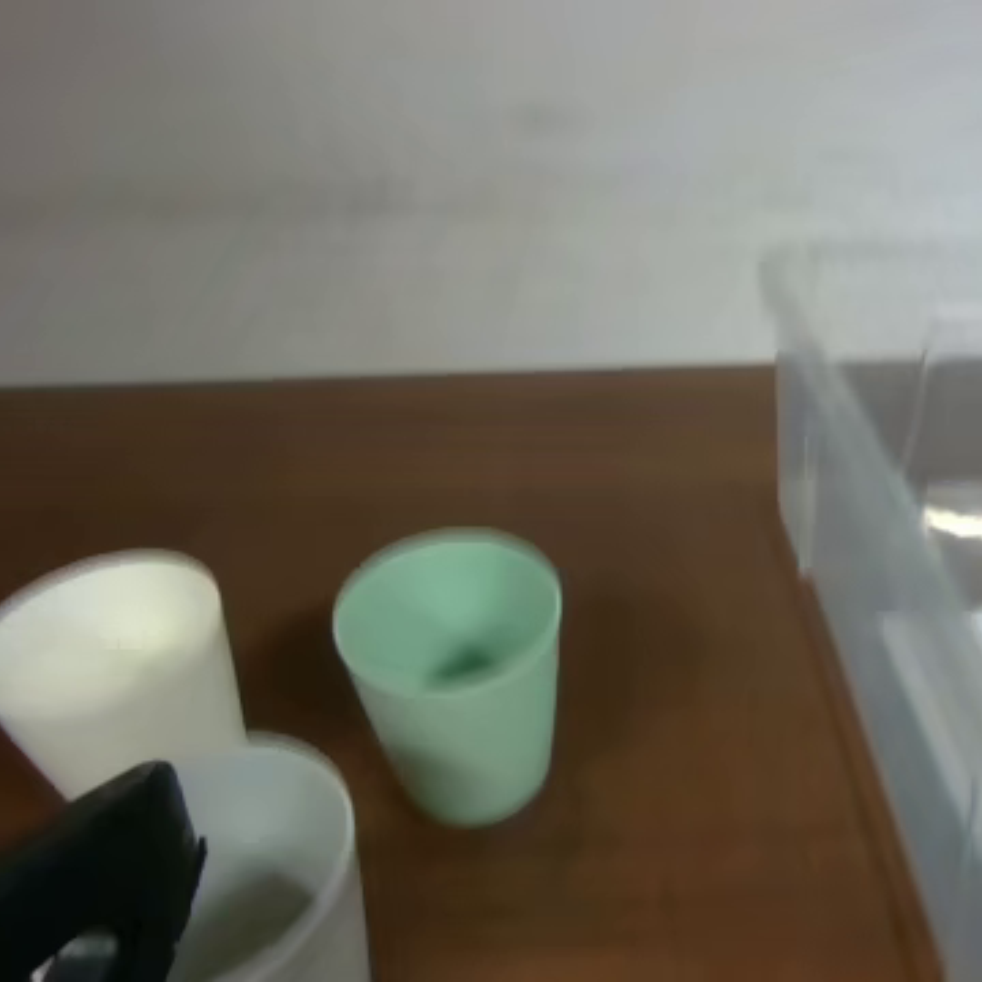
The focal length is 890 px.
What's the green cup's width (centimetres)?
6.4
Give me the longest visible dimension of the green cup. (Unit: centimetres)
10.6
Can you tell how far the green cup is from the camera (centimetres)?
34.4
